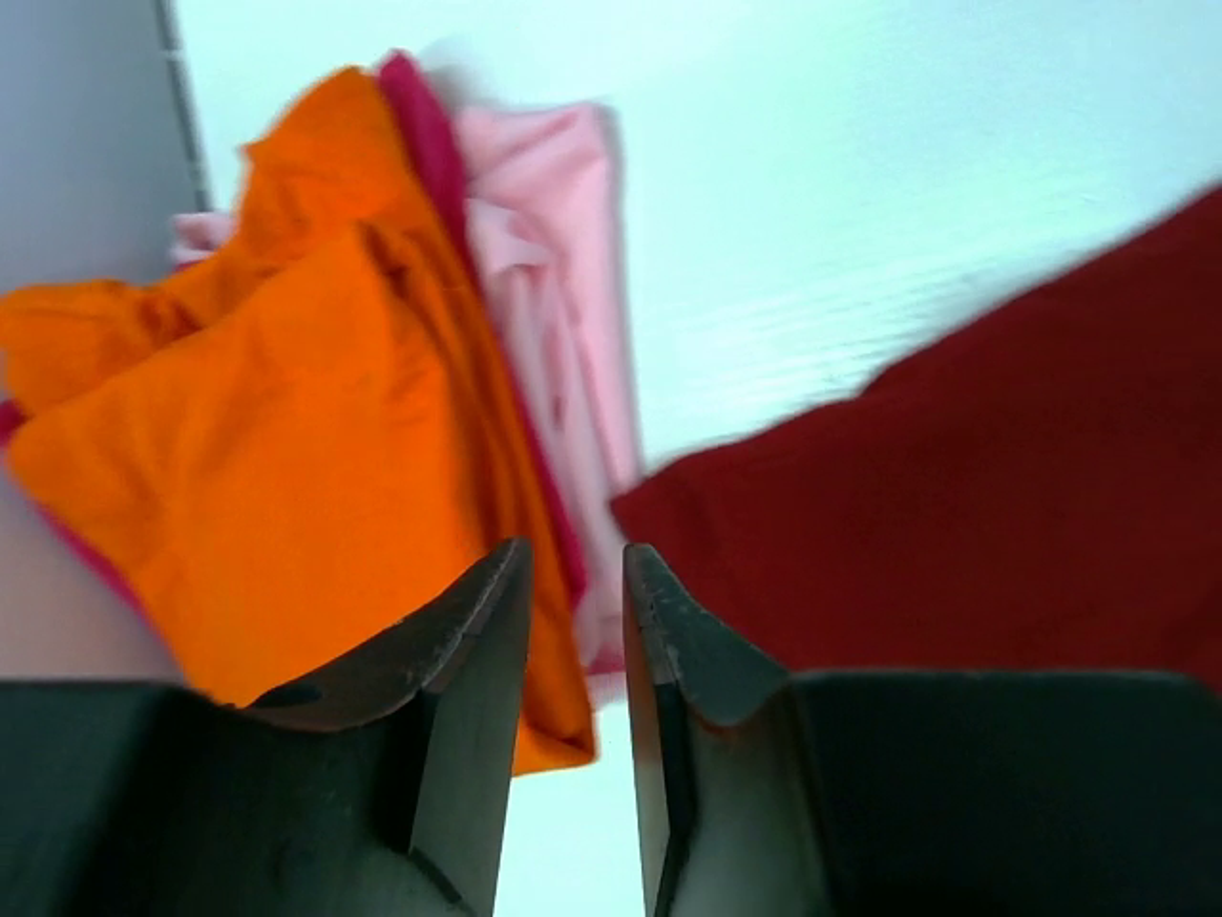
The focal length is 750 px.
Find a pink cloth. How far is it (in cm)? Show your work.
Pixel: (541, 211)
Edges: (529, 114), (600, 671)
Span in the image = sqrt((600 - 529)^2 + (671 - 114)^2) = 562 px
Physical span: about 19.9 cm
Depth = focal length * physical span / span in the image = 750 * 19.9 / 562 = 26.6 cm
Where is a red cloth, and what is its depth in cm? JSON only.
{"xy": [1007, 507], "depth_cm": 21.4}
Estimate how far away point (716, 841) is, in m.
0.059
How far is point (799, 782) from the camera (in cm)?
4.1
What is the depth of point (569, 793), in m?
0.309
